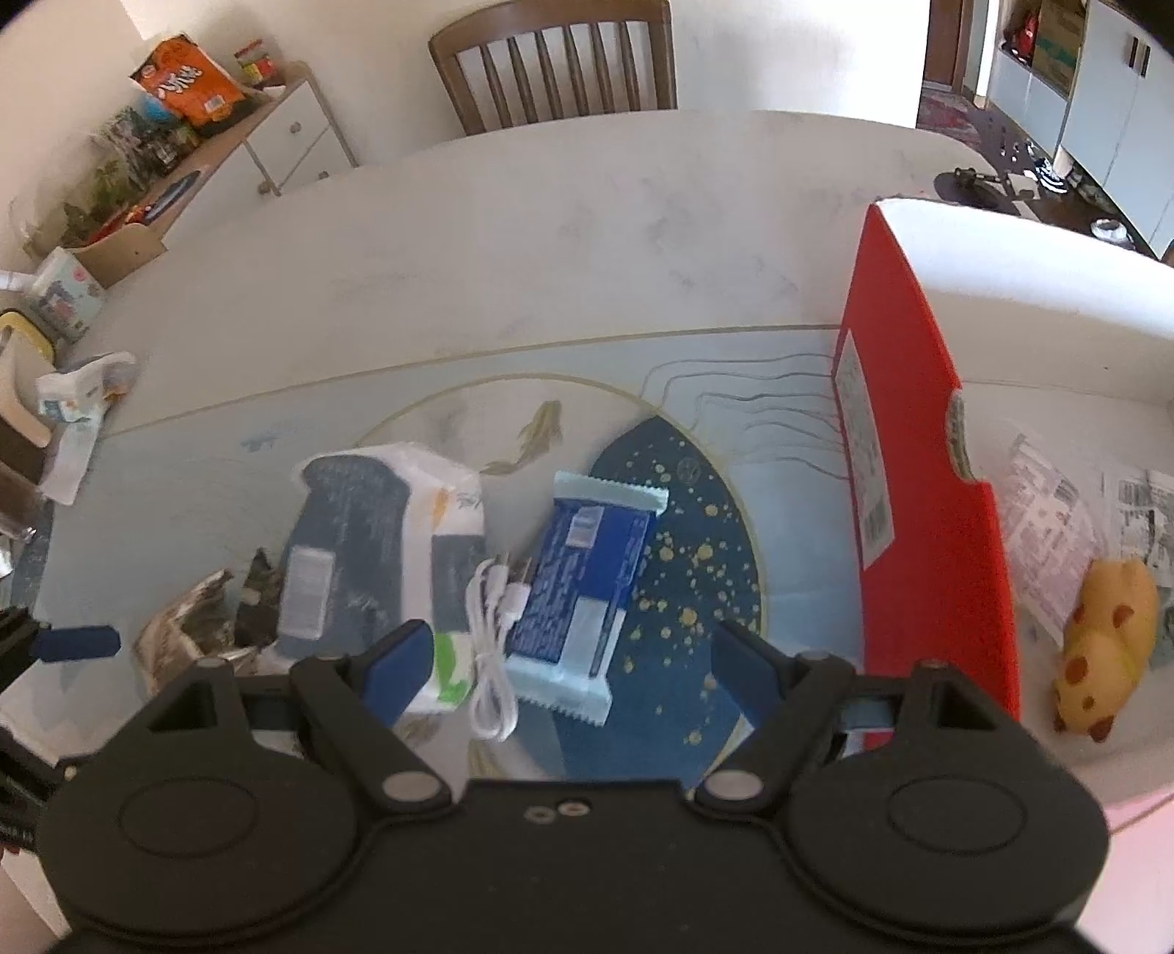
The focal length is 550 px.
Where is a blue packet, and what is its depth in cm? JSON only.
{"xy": [560, 647], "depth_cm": 19.5}
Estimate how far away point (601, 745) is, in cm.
17.8
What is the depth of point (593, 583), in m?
0.203
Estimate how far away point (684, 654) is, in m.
0.191
